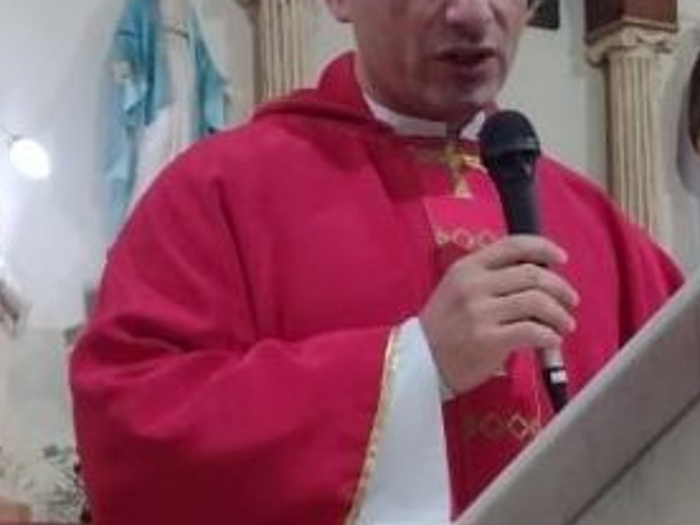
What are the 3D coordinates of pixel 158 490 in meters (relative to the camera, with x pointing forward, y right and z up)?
(1.62, -0.16, -0.19)

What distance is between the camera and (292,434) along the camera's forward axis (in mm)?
1566

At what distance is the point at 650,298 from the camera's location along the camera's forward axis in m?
2.04

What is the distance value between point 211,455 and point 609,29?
209 inches

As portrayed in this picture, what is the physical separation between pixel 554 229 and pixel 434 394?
1.50 ft

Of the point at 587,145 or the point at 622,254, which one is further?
the point at 587,145

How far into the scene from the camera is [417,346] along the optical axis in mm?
1556

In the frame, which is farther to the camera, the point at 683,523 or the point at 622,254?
the point at 622,254

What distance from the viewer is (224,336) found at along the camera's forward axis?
176 centimetres

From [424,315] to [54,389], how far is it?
422 centimetres

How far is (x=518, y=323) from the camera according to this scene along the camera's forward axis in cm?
145

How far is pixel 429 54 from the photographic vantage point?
1826 millimetres

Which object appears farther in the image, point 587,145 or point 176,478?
point 587,145

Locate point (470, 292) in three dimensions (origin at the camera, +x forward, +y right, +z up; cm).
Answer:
(147, 9, -2)

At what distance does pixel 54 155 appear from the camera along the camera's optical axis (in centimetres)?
577

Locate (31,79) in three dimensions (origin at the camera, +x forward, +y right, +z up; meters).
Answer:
(5.78, -0.90, 0.52)

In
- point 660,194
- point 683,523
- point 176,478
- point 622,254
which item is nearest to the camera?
point 683,523

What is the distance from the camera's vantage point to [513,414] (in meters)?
1.77

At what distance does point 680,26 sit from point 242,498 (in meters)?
5.63

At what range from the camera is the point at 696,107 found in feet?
22.4

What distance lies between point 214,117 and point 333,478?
430cm

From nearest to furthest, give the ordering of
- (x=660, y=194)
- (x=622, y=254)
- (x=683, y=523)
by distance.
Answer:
(x=683, y=523), (x=622, y=254), (x=660, y=194)

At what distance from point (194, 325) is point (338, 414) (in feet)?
0.76
